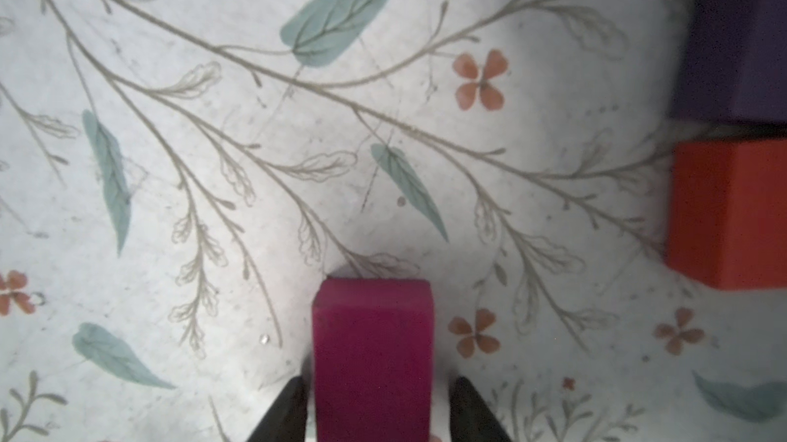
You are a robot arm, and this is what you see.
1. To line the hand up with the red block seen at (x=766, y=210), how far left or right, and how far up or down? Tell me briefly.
It needs 0.076 m to the right and 0.058 m up.
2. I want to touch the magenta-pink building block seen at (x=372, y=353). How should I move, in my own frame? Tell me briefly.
I'd say 0.003 m to the left, 0.026 m up and 0.008 m back.
